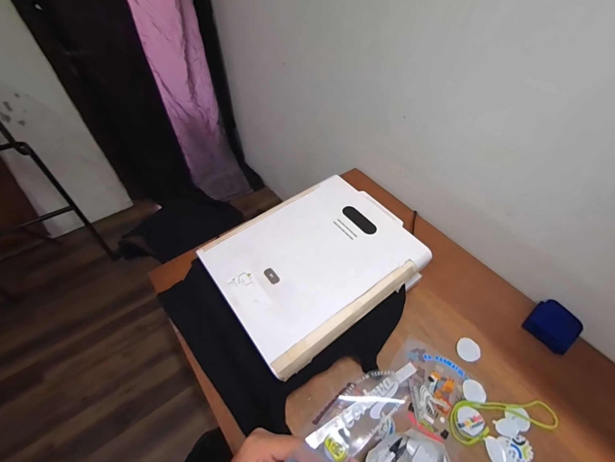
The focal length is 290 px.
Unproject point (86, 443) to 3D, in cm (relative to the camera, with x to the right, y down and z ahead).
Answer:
(-95.9, 91.9, 126.8)

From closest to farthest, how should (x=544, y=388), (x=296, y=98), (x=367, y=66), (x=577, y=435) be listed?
(x=577, y=435), (x=544, y=388), (x=367, y=66), (x=296, y=98)

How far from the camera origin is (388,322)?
777 millimetres

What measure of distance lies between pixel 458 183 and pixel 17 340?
7.381ft

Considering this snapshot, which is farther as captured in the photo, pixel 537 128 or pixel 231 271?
pixel 537 128

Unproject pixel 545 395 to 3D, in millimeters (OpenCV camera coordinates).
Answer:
(588, 405, 724)

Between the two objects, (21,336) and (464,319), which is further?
(21,336)

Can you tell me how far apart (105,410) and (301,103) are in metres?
2.08

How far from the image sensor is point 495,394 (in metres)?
0.73

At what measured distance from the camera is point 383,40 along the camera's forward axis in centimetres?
170.9

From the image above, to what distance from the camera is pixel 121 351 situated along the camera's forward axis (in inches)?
59.41

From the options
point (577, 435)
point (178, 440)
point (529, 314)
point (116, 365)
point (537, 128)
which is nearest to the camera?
point (577, 435)

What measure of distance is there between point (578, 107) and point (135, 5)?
6.839ft

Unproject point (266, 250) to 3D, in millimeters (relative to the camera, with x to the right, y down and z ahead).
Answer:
(-108, 51, 776)

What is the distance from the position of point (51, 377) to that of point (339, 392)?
4.963ft

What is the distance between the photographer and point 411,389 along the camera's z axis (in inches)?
28.79

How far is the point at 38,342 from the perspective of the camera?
1526mm

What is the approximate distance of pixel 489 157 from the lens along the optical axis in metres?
1.04

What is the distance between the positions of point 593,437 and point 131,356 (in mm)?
1773

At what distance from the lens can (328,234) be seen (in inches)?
32.23

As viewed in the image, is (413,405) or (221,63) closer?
(413,405)

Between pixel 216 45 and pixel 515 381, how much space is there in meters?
2.37

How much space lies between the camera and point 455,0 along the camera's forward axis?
4.630ft
